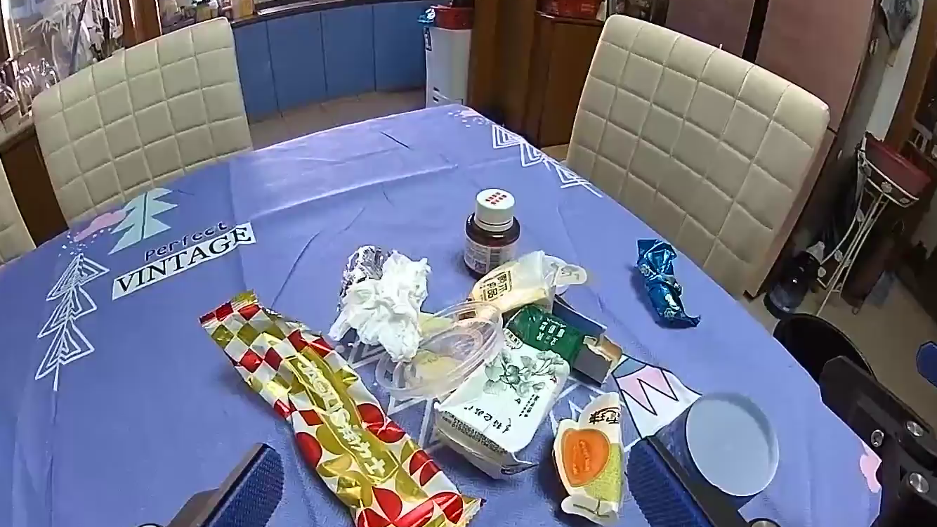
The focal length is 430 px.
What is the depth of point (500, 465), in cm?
22.3
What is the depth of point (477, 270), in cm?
35.6
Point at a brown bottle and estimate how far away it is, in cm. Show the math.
Pixel: (491, 237)
Edges: (464, 230), (520, 234)
Size in the image = √((520 - 464)² + (234 - 230)²) = 56 px
Real size ≈ 4.5 cm
Depth = focal length · real size / size in the image = 430 · 4.5 / 56 = 34.6 cm
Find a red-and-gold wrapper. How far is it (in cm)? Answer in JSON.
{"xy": [343, 434], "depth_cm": 24.1}
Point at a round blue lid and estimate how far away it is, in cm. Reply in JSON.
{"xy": [730, 434], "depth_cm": 20.5}
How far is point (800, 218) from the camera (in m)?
1.175
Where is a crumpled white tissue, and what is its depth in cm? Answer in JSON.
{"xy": [385, 301], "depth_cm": 28.7}
